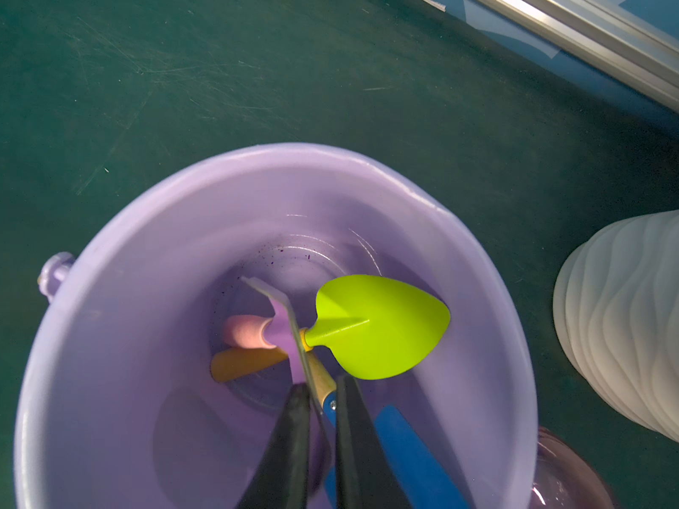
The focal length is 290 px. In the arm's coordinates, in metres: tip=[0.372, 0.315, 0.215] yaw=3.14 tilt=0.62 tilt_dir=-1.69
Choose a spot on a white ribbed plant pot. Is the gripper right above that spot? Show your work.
White ribbed plant pot: pixel (642, 329)
Going straight down, the gripper lands at: (294, 324)
Offset right in the image: about 0.272 m
Offset up in the image: about 0.005 m
Image right, in the arm's axes = (cos(yaw), sin(yaw)) = (cos(3.14), sin(3.14)) = (-1.000, 0.002)
Image up, in the arm's axes = (-sin(yaw), cos(yaw)) = (-0.002, -1.000)
Move = offset right * image right + offset up * image up = 0.272 * (-1.000, 0.002) + 0.005 * (-0.002, -1.000) = (-0.272, -0.004) m
New position = tip + move = (0.372, 0.315) + (-0.272, -0.004) = (0.100, 0.311) m
Distance to move = sqrt((-0.272)^2 + (-0.004)^2) = 0.272 m
Lined up (within 0.02 m)? 0.272 >= 0.02, so no
